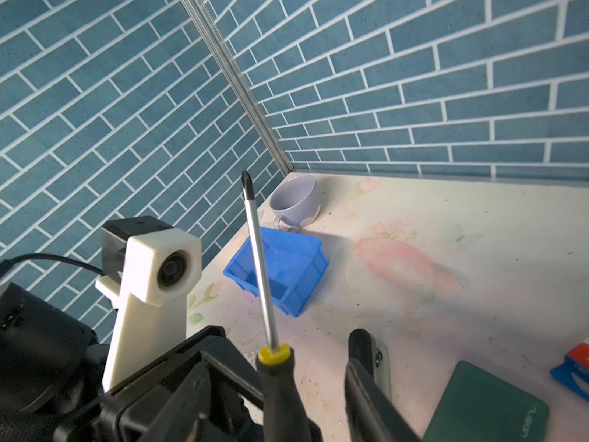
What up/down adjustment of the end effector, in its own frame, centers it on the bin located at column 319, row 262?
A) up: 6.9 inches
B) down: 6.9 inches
B)
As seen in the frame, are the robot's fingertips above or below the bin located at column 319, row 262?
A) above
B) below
B)
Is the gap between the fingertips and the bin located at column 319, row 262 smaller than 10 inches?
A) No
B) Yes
A)
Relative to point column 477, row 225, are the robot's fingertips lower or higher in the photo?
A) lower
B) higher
A)
